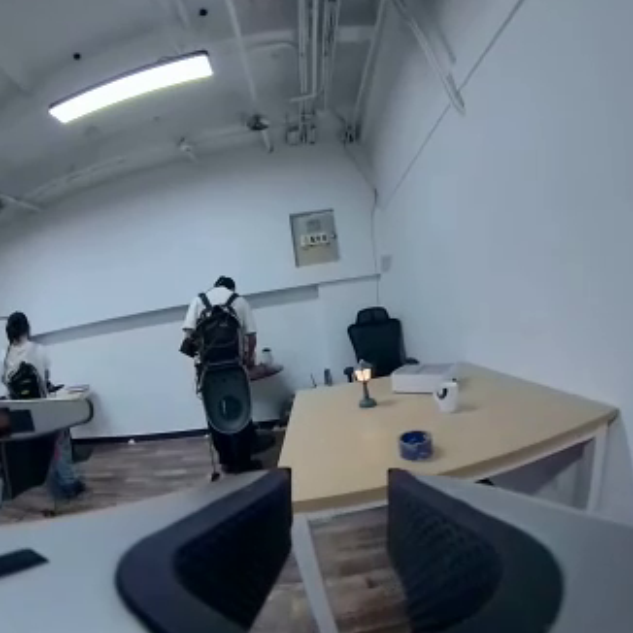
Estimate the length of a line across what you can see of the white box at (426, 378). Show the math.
Actual size ≈ 24.9 cm
Edges: (391, 378), (447, 378)
Size in pixels = 447 - 391 = 56 px
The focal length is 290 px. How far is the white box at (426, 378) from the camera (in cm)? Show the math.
Distance from the camera = focal length · actual size / size in pixels = 290 · 24.9 / 56 = 128.9 cm
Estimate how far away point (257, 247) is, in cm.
290.5
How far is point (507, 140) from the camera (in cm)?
94.8
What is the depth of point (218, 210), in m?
2.859
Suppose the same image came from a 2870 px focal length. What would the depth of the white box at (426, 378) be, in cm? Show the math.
Distance from the camera = focal length · actual size / size in pixels = 2870 · 24.9 / 56 = 1276.1 cm
